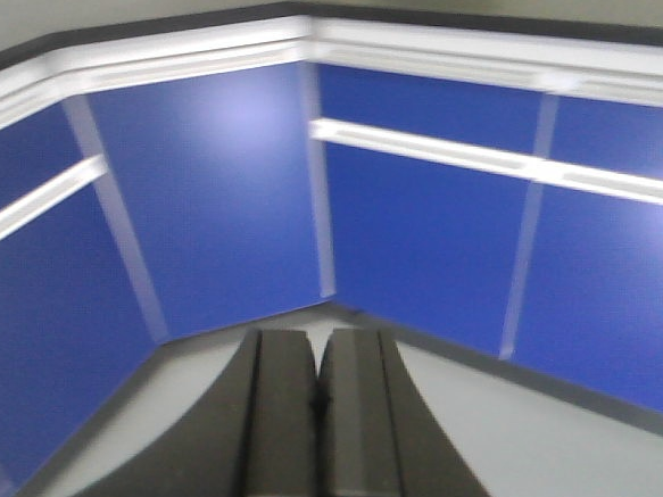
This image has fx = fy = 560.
**Question:** For my depth test, please say which of the surface at (635, 75) and the surface at (272, 46) is the farther object.
**Answer:** the surface at (272, 46)

**Question:** Of the surface at (232, 456) and the surface at (374, 262), which has the smaller depth?
**Answer:** the surface at (232, 456)

**Question:** What's farther from the viewpoint: the surface at (23, 303) or the surface at (337, 301)?
**Answer:** the surface at (337, 301)

**Question:** i need the depth for the surface at (314, 297)
**Answer:** 122.6 cm

